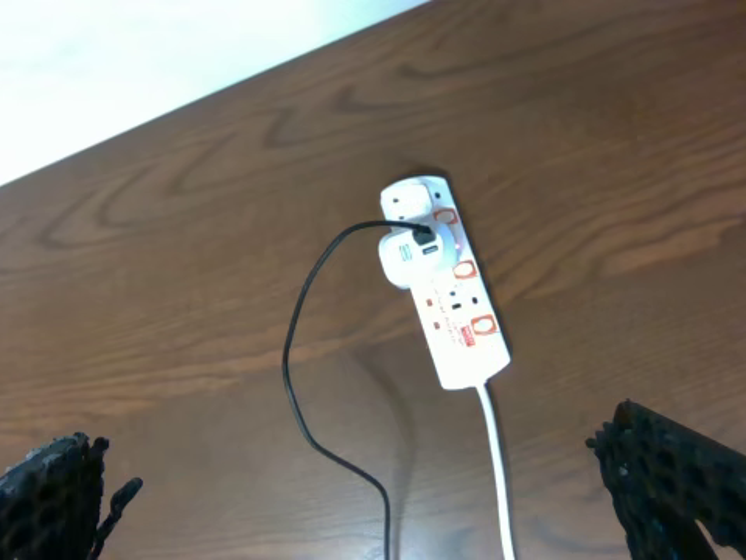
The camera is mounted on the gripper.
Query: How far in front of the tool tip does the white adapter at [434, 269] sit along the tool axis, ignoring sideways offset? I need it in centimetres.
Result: approximately 35 cm
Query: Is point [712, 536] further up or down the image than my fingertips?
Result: down
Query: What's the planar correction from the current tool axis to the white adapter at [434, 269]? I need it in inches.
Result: 3 in to the right; 4 in down
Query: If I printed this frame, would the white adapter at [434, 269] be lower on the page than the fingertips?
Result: no
